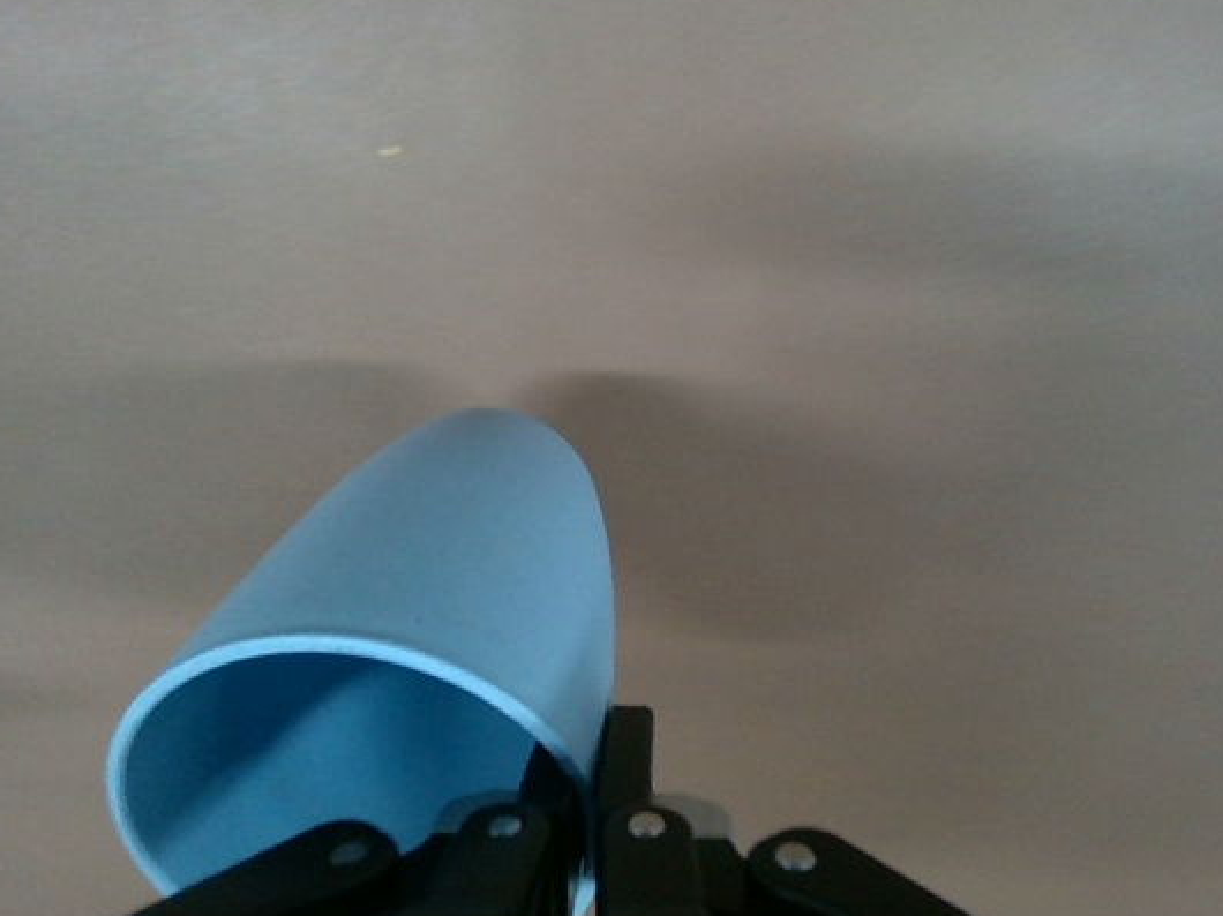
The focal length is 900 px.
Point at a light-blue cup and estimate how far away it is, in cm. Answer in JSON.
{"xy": [423, 631], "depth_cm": 12.4}
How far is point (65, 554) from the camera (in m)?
0.297
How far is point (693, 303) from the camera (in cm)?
27.7
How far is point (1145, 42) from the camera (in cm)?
25.6
